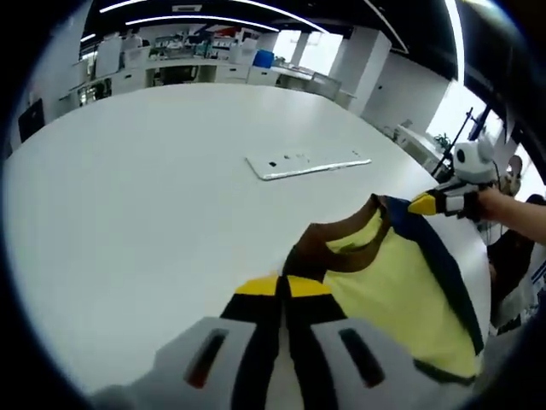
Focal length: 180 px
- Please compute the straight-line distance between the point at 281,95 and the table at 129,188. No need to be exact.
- 65 cm
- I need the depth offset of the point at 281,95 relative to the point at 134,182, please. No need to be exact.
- 47 cm
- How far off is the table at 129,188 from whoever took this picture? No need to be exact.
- 15 cm
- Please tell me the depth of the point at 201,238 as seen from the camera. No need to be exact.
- 15 cm
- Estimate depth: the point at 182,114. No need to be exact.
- 31 cm
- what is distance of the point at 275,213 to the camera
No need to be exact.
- 19 cm
